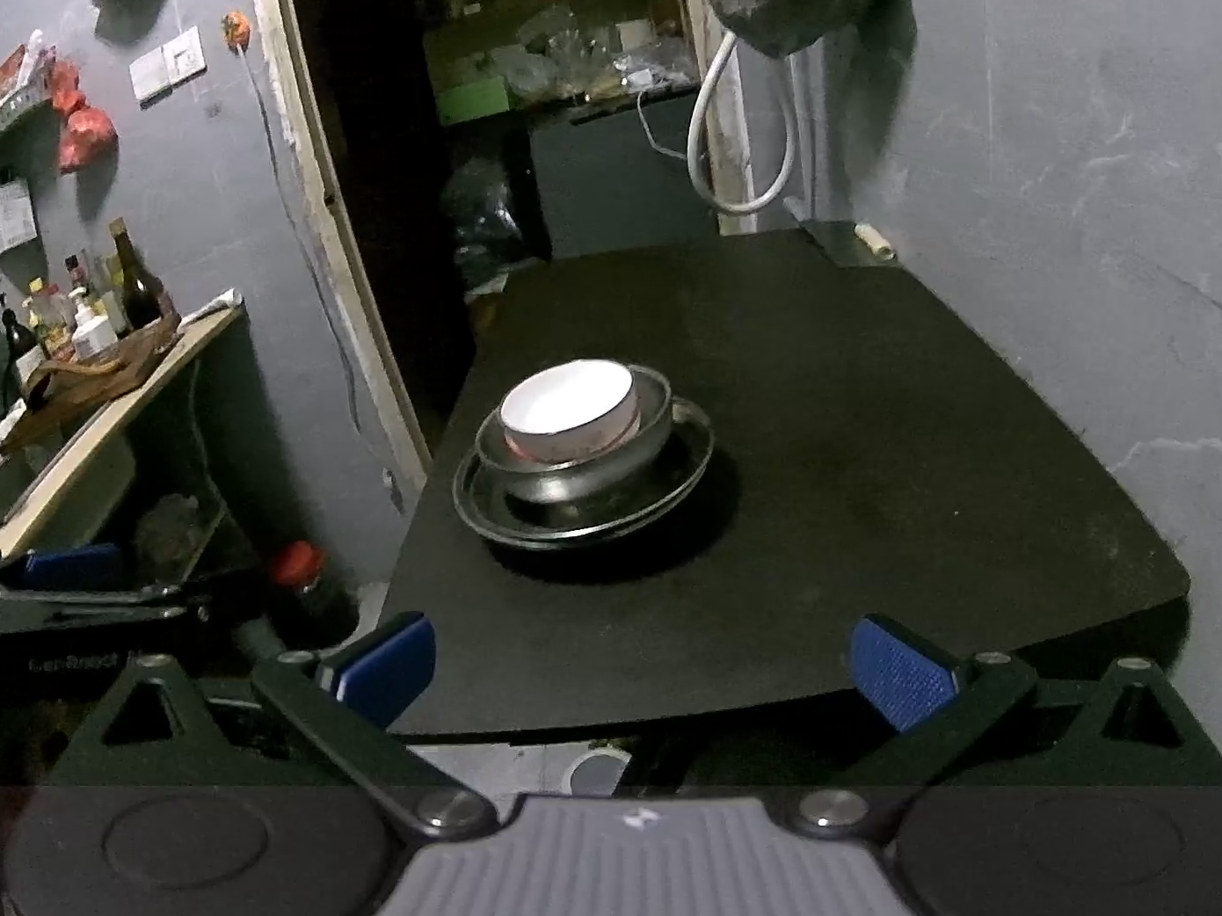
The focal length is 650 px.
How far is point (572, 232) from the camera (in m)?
1.458
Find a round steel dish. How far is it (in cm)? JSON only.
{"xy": [646, 495], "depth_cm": 38.1}
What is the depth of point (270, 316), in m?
1.101
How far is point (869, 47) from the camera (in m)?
0.614
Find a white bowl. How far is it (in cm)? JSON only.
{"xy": [569, 411], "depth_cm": 38.3}
